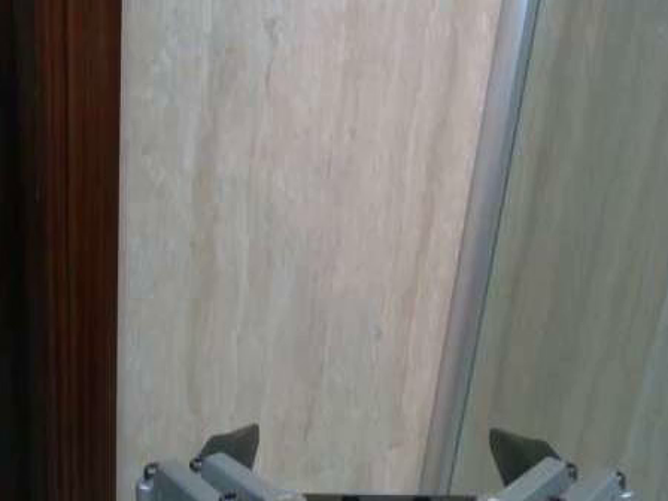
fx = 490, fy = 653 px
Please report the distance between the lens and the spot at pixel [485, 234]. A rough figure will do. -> 72 centimeters
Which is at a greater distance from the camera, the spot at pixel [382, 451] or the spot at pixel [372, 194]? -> the spot at pixel [382, 451]
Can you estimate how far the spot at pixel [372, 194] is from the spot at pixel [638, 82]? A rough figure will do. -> 34 centimeters
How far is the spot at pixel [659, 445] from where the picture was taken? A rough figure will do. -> 55 centimeters
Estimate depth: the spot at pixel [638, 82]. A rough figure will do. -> 58 centimeters
